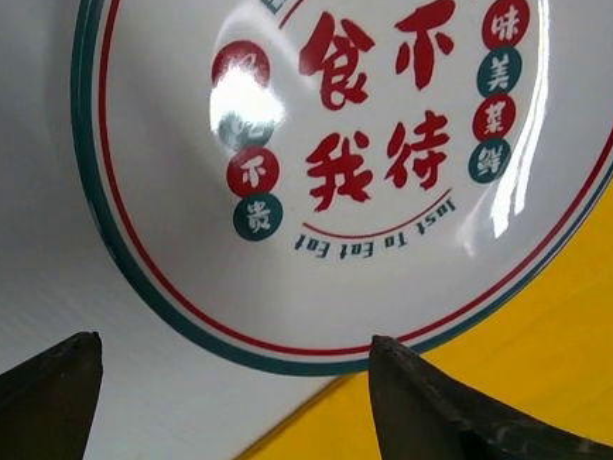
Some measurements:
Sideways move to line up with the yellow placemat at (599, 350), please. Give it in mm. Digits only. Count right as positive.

197

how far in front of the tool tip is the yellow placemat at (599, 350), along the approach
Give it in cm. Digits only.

8.4

